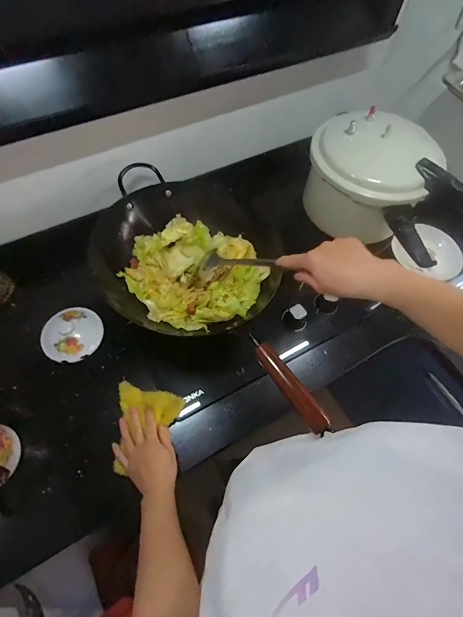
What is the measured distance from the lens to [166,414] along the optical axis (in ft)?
2.038

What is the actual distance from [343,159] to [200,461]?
649 millimetres

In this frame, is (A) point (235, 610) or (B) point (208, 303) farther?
(B) point (208, 303)

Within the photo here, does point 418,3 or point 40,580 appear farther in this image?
point 418,3

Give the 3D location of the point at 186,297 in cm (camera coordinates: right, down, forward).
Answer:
(-8.4, -2.0, 61.8)

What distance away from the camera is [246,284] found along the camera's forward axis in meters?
0.634

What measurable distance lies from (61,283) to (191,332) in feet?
1.248

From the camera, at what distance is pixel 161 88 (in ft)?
2.495

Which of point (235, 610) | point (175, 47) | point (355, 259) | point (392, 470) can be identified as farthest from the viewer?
point (175, 47)

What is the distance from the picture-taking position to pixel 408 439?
11.98 inches

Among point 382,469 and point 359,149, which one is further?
point 359,149

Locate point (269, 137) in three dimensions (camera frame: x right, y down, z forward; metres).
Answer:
(0.101, -0.460, 0.879)

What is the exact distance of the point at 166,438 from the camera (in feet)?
1.955

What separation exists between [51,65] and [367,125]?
64.1 cm

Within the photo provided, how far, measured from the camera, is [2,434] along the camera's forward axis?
55.6 centimetres

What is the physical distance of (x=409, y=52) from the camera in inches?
30.83

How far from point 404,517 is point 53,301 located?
0.752 m

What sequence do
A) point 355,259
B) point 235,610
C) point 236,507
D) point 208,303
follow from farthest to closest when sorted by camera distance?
point 208,303 → point 355,259 → point 236,507 → point 235,610

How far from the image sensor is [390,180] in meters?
0.680

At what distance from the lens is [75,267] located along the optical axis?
779 mm

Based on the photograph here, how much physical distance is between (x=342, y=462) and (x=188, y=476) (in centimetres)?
34.6

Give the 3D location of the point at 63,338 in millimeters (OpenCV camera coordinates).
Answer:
(-338, 61, 659)

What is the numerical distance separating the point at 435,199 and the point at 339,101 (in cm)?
42.3
